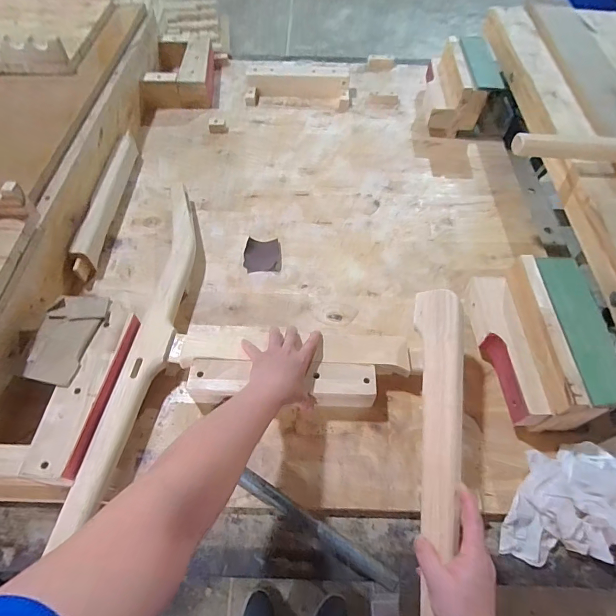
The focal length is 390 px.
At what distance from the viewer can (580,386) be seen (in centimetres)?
51.0

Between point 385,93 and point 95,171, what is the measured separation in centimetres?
76.2

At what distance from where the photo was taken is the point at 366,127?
102.5 cm

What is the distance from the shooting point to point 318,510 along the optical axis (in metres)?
0.549

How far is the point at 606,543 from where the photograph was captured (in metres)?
0.516

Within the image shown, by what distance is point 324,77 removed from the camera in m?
1.061

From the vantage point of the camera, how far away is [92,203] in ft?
2.602

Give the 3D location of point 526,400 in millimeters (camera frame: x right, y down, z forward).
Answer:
(310, 131, 557)

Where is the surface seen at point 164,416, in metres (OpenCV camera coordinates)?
(-0.225, 0.170, 0.617)

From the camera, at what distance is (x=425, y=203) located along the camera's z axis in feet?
2.900

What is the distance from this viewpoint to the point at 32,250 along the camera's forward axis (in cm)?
62.9

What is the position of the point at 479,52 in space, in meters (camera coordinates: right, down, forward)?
(0.430, -0.639, 0.982)

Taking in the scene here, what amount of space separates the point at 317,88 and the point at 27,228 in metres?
0.804

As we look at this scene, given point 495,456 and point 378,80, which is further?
point 378,80

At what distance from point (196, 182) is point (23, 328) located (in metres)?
0.478

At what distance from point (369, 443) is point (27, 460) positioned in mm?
464

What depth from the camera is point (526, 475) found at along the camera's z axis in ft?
1.861

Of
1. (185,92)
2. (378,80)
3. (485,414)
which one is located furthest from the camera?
(378,80)

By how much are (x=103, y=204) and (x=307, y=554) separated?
0.733 m

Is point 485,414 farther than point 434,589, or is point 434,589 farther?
point 485,414

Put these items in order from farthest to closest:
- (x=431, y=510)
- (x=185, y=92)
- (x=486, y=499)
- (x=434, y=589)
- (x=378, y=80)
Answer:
(x=378, y=80)
(x=185, y=92)
(x=486, y=499)
(x=431, y=510)
(x=434, y=589)

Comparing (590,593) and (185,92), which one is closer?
(185,92)

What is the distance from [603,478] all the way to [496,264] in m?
0.412
